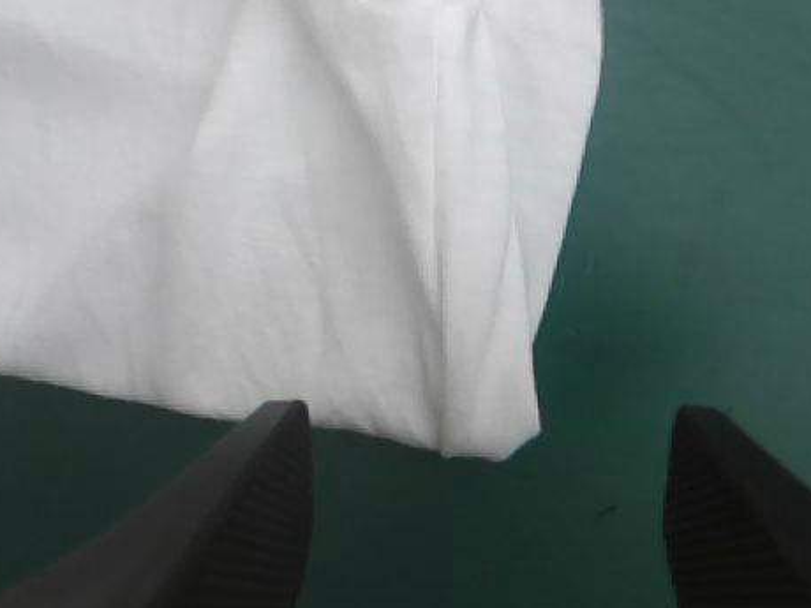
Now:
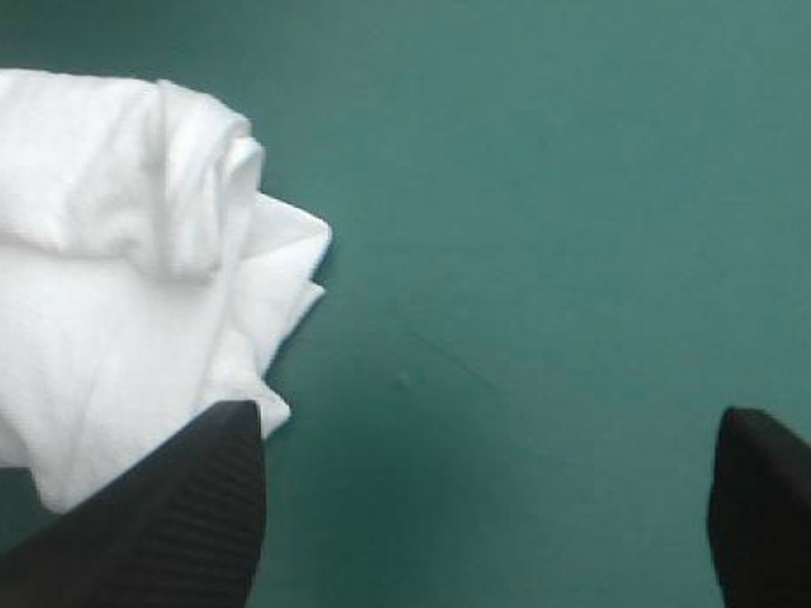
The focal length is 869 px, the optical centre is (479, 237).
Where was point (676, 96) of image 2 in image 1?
out of view
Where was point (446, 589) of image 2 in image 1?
out of view
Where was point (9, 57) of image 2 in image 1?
out of view
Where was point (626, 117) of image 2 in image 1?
out of view
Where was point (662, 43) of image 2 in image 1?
out of view
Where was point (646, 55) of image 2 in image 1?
out of view
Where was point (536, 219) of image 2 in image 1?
out of view
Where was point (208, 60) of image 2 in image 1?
out of view
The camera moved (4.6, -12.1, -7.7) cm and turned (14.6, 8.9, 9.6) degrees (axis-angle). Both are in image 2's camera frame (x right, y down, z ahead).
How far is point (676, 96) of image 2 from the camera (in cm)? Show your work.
Same point in image 1: out of view, so can't triangulate
Estimated depth ≈ 31.9 cm
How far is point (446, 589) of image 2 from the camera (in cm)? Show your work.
Same point in image 1: out of view, so can't triangulate
Estimated depth ≈ 28.1 cm
